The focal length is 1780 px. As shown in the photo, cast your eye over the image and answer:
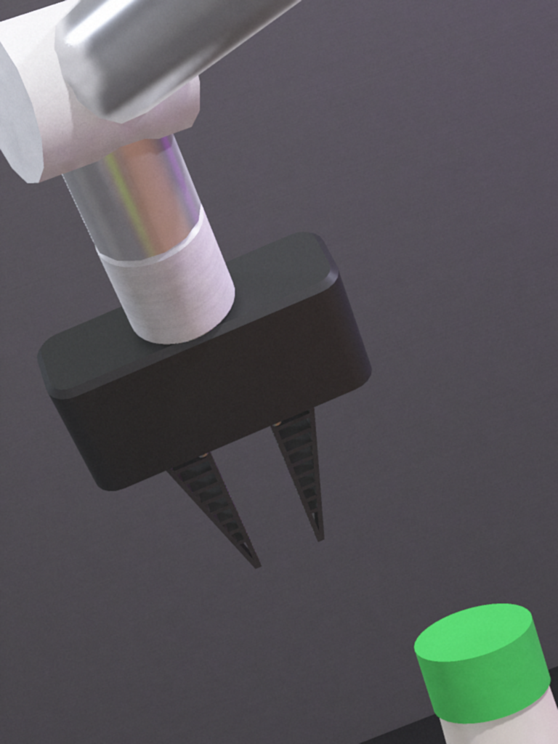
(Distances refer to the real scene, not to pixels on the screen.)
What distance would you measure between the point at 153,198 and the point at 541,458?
214.8 cm

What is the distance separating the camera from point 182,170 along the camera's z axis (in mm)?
673

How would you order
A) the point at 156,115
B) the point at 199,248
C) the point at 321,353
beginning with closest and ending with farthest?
the point at 156,115, the point at 199,248, the point at 321,353

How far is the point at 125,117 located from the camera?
0.62m

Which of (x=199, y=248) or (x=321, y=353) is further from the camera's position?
(x=321, y=353)

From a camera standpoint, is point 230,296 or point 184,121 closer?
point 184,121

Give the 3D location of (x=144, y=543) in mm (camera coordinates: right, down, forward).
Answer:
(-200, 256, 2651)

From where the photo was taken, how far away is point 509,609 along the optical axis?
44.4 centimetres

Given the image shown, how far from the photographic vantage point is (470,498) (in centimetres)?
274.0

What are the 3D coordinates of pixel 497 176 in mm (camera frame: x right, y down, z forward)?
(326, -292, 2657)

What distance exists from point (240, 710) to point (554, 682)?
492mm

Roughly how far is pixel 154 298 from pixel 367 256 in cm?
196.1

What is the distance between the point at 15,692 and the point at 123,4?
219.4 centimetres

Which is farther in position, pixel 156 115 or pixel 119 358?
pixel 119 358

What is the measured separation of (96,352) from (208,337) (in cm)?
4.7

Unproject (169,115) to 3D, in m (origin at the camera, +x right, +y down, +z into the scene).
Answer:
(-0.039, -0.092, 0.640)

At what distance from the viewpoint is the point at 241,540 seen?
819 mm

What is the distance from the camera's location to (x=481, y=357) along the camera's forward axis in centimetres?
270.3

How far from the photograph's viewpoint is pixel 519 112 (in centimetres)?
264.6

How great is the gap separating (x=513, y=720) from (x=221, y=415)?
1.082 ft

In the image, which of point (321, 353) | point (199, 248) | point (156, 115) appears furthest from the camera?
point (321, 353)

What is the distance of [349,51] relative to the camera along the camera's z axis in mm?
2580

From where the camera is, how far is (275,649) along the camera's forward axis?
2.72m
